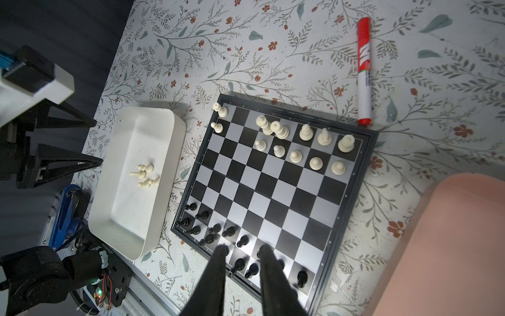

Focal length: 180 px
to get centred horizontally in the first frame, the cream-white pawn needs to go left.
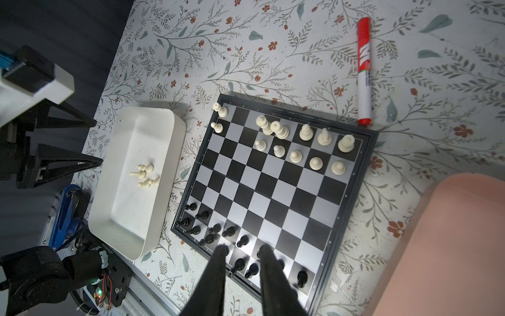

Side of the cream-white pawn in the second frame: right.
